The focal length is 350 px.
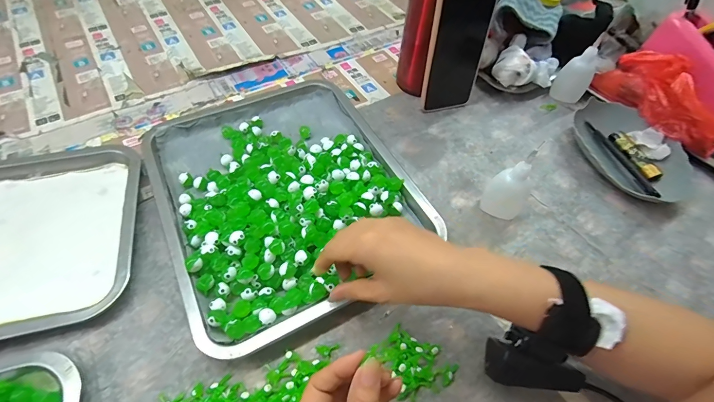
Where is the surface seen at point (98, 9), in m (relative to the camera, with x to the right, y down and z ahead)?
(-0.444, -0.328, 0.607)

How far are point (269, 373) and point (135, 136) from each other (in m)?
0.347

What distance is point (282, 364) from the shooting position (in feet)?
1.006

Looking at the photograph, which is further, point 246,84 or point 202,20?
point 202,20

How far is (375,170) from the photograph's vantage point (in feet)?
1.341

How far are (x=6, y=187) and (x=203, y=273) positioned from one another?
0.862 ft

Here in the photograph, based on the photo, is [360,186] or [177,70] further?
[177,70]

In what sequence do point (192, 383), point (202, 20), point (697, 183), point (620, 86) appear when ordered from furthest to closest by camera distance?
point (202, 20) → point (620, 86) → point (697, 183) → point (192, 383)

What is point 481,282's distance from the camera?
0.832 feet

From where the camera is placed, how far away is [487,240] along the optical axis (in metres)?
0.394

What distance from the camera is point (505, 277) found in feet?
0.849

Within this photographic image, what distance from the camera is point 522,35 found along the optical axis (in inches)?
20.07

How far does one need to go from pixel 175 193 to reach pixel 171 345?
163 millimetres

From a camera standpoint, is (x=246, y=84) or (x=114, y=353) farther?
(x=246, y=84)

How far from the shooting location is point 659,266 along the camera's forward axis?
380 mm

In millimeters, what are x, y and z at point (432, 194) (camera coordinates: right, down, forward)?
(91, -8, 427)

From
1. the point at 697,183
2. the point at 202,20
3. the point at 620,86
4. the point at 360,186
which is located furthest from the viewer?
the point at 202,20

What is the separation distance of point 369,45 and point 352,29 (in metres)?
0.056

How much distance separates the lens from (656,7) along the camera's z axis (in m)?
0.513

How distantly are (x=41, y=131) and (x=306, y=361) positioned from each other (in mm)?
445

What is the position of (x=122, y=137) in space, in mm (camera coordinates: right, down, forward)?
(-299, -82, 452)

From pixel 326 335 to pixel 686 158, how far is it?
494mm

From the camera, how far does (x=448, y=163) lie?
45.6cm
